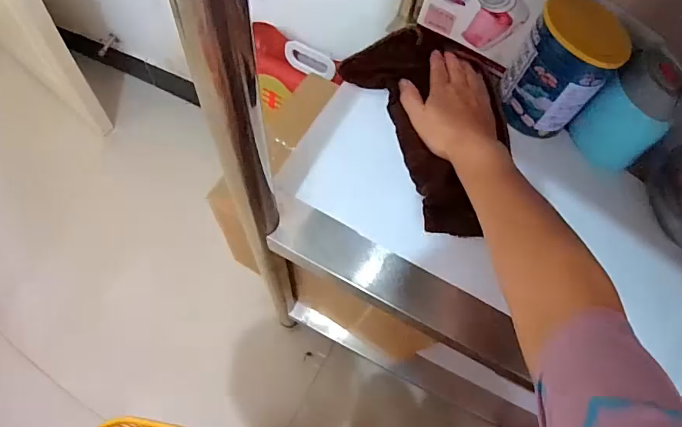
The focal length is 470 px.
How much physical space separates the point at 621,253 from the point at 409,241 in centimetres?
29.4

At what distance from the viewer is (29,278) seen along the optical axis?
1.025m

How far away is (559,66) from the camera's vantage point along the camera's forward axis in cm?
42.7

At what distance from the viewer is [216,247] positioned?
3.441 ft

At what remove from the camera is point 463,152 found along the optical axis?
0.450 metres

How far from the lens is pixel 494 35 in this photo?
509 mm

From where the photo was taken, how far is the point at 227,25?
0.218 metres

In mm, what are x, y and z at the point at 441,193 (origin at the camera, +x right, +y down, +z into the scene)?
(104, -21, 483)

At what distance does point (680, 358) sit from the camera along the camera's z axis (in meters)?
0.448

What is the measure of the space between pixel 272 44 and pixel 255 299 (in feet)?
1.720

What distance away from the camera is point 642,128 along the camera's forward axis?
465 mm

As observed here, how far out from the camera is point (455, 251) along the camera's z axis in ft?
1.528

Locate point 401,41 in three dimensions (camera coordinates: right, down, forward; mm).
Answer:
(72, -218, 564)

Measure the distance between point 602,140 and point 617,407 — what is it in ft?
1.338

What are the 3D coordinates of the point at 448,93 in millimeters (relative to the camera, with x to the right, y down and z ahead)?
(118, -137, 513)
